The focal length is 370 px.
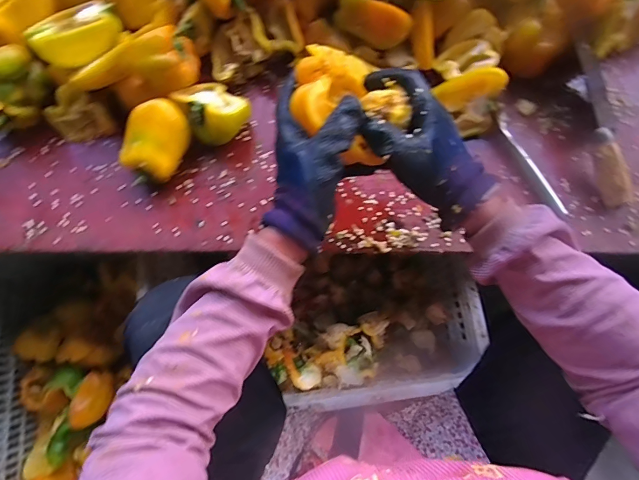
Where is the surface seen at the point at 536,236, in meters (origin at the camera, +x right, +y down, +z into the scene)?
(0.181, -0.003, 0.308)

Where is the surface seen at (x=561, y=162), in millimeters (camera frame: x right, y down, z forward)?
(343, -110, 524)

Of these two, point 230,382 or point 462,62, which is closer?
point 230,382

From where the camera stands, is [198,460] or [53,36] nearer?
[198,460]

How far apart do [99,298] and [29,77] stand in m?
0.44

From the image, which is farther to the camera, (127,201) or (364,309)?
(364,309)

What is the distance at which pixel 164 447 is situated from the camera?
0.873 feet

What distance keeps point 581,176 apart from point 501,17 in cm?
24.5

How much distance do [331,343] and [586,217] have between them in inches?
16.07

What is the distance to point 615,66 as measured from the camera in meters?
0.56

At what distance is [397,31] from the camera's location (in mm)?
488

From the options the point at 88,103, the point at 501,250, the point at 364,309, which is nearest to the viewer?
the point at 501,250

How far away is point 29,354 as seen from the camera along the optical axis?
2.288 feet

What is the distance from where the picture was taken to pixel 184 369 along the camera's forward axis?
0.29m

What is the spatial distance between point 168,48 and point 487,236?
43.2cm

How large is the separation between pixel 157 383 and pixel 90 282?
59.1 centimetres

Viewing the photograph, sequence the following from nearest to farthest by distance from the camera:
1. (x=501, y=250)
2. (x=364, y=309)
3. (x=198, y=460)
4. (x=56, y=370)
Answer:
1. (x=198, y=460)
2. (x=501, y=250)
3. (x=364, y=309)
4. (x=56, y=370)

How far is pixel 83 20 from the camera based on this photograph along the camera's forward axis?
45.6 centimetres

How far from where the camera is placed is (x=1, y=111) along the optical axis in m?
0.49

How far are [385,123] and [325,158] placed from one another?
69 mm

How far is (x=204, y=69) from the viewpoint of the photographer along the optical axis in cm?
52.9

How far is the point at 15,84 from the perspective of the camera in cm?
48.7

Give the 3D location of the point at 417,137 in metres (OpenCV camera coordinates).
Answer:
(0.088, -0.091, 0.331)
